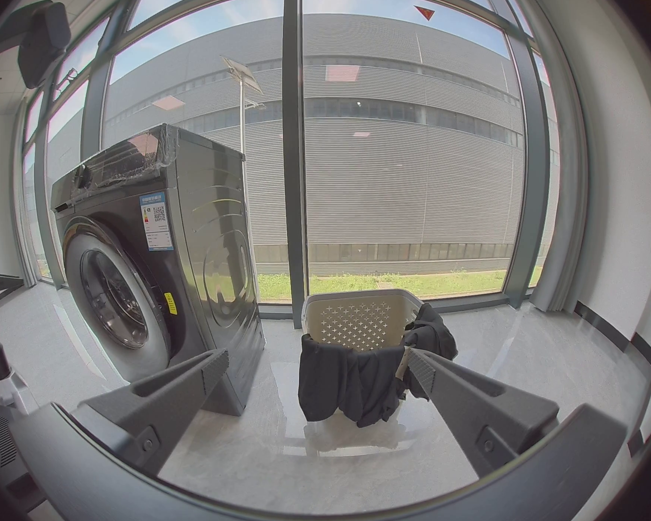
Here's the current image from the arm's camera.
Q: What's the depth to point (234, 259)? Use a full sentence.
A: The depth of point (234, 259) is 0.565 meters.
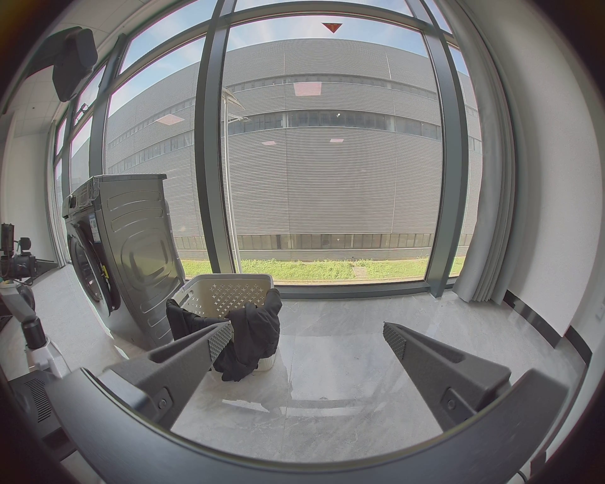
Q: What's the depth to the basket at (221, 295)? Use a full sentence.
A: The depth of the basket at (221, 295) is 0.701 meters.
